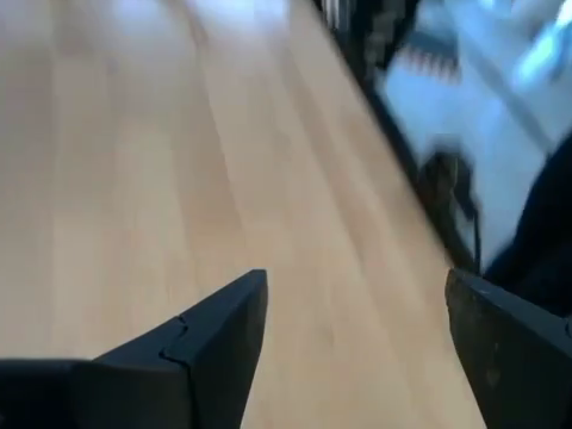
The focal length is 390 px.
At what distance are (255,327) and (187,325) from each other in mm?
28

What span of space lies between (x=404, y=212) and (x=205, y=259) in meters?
0.215

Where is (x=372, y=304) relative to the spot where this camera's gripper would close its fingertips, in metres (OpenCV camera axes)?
(0.058, 0.059, 0.224)

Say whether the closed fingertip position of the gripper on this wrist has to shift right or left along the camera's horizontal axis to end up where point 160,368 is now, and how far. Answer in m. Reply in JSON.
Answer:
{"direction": "left", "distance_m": 0.036}

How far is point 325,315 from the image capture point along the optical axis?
0.317m

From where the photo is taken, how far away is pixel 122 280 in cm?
29.7

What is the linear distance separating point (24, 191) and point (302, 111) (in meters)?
0.289

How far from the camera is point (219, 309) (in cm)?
7.8

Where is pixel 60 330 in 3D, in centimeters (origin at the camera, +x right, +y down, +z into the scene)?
(-15.1, 7.8, 26.9)

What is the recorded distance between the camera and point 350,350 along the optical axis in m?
0.304

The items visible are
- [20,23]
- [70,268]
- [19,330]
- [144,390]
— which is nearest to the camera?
[144,390]

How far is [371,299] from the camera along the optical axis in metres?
0.335

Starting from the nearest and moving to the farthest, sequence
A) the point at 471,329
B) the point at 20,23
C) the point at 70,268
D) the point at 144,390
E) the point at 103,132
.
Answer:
the point at 144,390 < the point at 471,329 < the point at 70,268 < the point at 103,132 < the point at 20,23

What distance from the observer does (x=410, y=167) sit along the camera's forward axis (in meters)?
0.453

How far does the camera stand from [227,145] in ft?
1.323

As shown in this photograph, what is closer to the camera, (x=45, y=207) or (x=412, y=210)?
(x=45, y=207)

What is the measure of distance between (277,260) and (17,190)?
0.708ft

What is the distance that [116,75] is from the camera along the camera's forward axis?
0.425m

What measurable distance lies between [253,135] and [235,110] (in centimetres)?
4.1

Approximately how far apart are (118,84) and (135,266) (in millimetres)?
218

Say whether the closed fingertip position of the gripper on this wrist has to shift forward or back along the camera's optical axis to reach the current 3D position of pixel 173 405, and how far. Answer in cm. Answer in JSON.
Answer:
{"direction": "back", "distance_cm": 5.3}

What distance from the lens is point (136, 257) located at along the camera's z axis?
311mm

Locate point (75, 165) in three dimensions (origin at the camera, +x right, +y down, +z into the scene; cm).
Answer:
(-18.2, -4.3, 34.8)

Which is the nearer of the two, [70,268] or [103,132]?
[70,268]

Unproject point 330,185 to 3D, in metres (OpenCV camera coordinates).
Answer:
(0.048, -0.031, 0.405)

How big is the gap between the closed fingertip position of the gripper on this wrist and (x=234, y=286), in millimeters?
35
